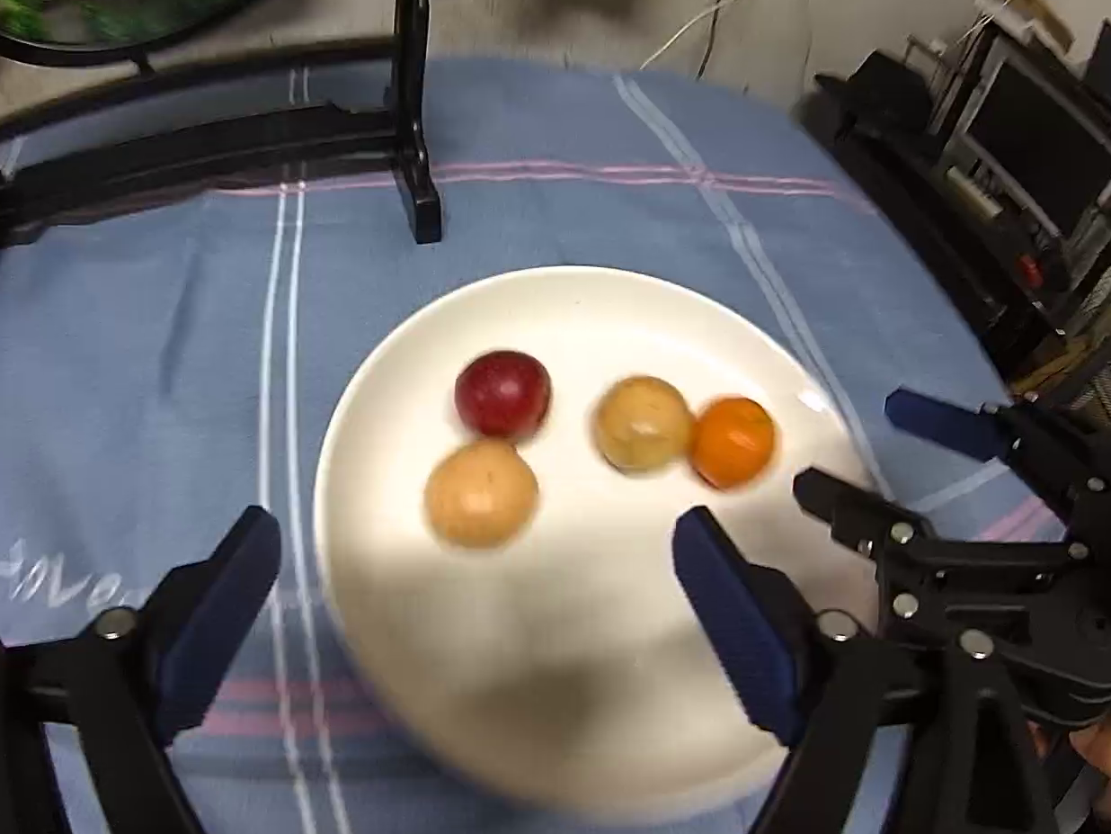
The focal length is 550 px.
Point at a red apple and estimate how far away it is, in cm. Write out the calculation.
Position in the image: (502, 394)
Edge pixels: (454, 385), (550, 404)
Apparent size = √((550 - 454)² + (404 - 385)²) = 98 px
Real size ≈ 4.1 cm
Distance from the camera = focal length · real size / apparent size = 550 · 4.1 / 98 = 23.0 cm
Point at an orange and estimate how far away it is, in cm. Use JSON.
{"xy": [733, 442], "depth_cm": 22.4}
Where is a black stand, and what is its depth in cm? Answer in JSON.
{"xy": [188, 149], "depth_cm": 31.2}
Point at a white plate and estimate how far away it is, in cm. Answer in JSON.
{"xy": [547, 707], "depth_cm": 17.7}
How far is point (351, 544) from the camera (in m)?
0.194
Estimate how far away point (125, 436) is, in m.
0.228
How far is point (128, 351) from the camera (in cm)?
25.7
